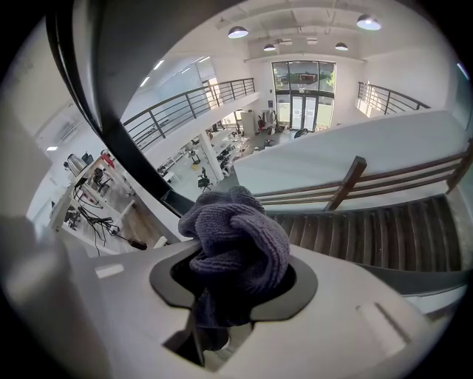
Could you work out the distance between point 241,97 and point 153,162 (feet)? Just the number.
13.5
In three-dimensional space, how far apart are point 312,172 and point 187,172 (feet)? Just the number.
18.2
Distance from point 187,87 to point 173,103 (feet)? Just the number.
7.4
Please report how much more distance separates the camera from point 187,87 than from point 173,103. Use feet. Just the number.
3.9
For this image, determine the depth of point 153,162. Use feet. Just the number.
6.9
